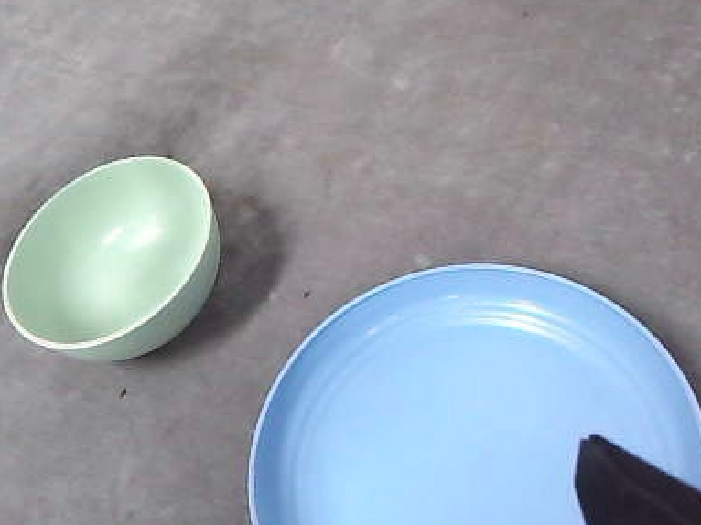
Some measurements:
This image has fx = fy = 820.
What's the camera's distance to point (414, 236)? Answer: 47.3 cm, roughly.
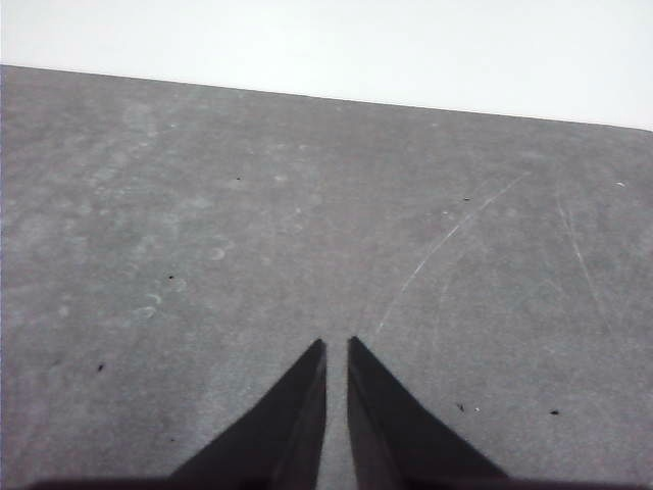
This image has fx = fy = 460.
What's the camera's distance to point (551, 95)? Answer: 67.8 cm, roughly.
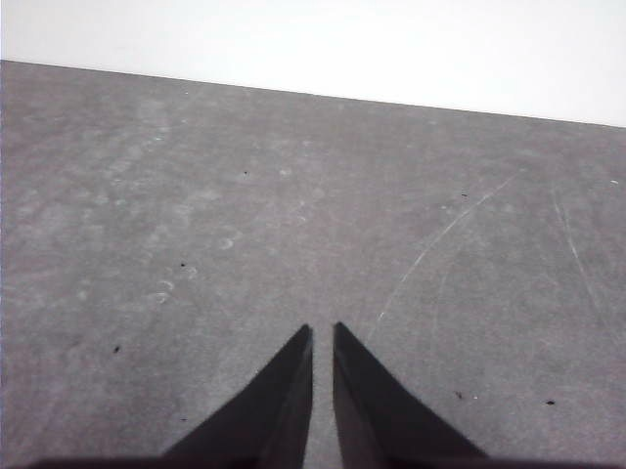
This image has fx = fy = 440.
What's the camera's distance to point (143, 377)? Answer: 23.8 cm, roughly.
